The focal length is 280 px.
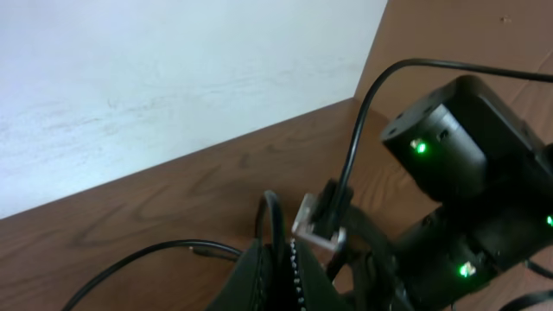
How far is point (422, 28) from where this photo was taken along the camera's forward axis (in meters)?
0.762

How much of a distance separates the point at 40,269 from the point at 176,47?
0.388m

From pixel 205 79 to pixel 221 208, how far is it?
25.2 centimetres

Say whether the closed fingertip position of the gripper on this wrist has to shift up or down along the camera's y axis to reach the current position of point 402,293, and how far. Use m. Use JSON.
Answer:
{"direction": "down", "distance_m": 0.056}

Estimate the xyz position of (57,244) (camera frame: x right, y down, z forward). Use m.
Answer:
(-0.338, 0.136, 0.424)

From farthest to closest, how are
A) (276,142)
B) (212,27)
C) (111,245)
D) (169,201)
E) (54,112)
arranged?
(276,142) > (169,201) > (212,27) > (111,245) > (54,112)

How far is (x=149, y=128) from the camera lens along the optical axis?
525mm

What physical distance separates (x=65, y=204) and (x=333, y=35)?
0.697m

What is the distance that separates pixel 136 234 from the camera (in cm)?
46.2

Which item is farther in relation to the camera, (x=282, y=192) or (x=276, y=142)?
(x=276, y=142)

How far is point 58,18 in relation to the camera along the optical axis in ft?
1.138

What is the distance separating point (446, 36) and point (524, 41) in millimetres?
162

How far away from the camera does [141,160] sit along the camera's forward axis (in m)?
0.552

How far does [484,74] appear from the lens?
2.289 ft

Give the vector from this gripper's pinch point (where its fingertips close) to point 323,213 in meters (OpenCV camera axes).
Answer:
(0.033, 0.007, 0.105)

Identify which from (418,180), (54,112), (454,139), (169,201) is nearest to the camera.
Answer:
(454,139)

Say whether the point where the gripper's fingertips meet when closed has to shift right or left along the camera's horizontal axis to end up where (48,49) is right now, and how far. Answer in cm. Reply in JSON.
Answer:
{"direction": "left", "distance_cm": 29.5}

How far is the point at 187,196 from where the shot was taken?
540 mm

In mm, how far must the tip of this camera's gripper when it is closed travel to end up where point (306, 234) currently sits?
109

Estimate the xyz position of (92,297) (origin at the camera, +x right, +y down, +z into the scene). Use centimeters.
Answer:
(-25.4, 19.4, 38.0)

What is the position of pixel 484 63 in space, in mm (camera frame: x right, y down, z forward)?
(510, -230, 689)

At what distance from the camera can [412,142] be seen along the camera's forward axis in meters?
0.173

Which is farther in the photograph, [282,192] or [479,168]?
[282,192]

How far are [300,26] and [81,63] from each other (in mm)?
438

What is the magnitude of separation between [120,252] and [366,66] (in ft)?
2.805

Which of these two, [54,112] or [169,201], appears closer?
[54,112]

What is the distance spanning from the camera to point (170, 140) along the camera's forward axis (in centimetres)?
57.3
